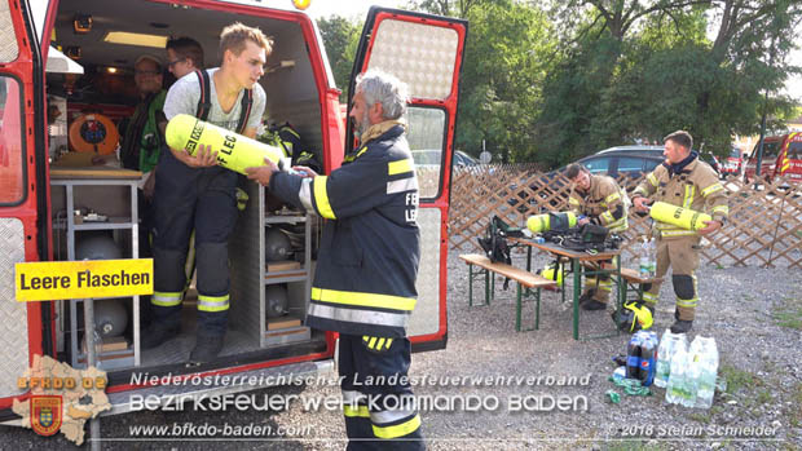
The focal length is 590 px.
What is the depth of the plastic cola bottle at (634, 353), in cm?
451.6
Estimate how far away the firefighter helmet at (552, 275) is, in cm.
716.8
